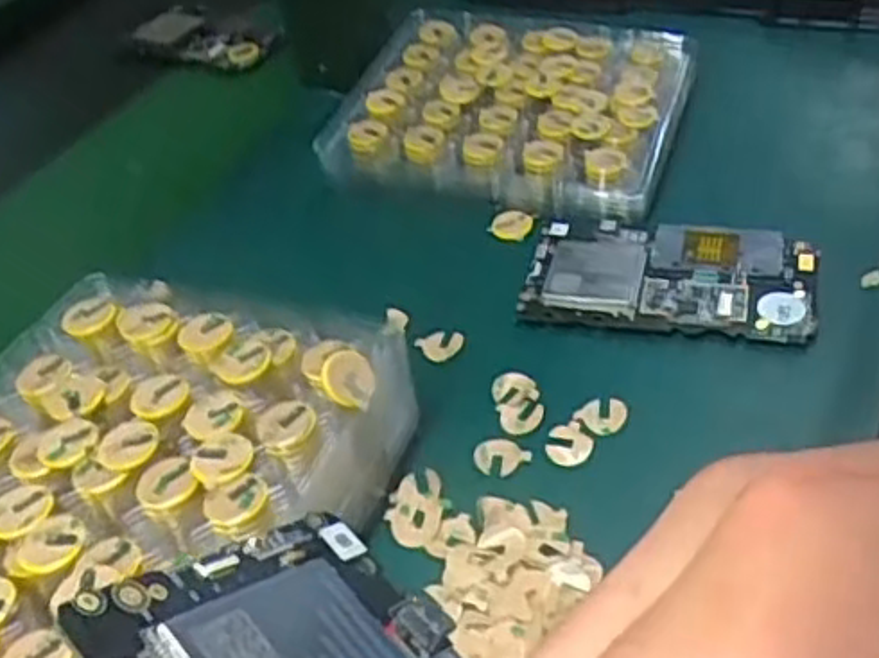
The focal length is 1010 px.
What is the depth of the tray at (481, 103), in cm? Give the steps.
Edge pixels: (342, 101), (675, 138)
Actual size ≈ 18.3 cm
Size in the image = √((675 - 342)² + (138 - 101)²) = 335 px
Depth = focal length × actual size / size in the image = 1010 × 18.3 / 335 = 55.2 cm
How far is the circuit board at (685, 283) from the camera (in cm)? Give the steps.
Edge pixels: (531, 266), (817, 291)
Actual size ≈ 12.9 cm
Size in the image = √((817 - 531)² + (291 - 266)²) = 287 px
Depth = focal length × actual size / size in the image = 1010 × 12.9 / 287 = 45.4 cm
